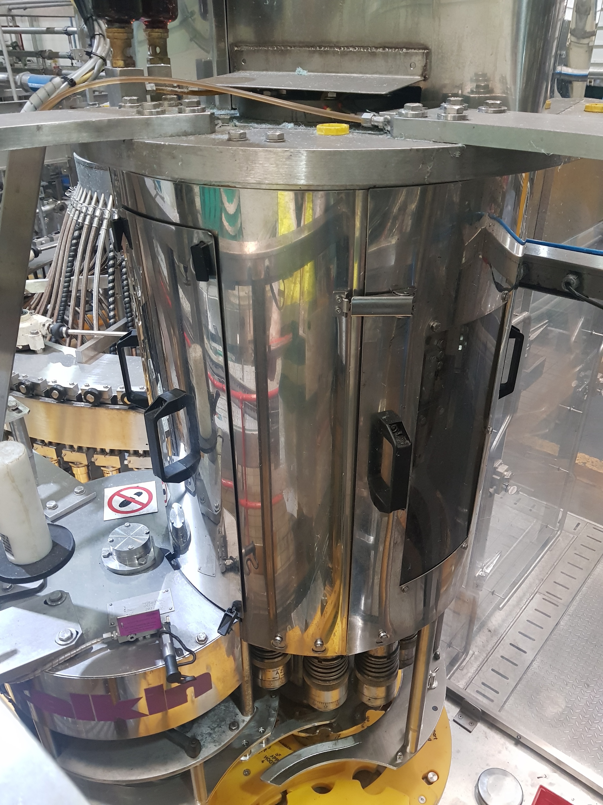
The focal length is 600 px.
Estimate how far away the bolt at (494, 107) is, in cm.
67.0
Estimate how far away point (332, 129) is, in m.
0.682
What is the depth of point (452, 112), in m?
0.581
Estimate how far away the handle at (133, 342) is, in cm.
99.9
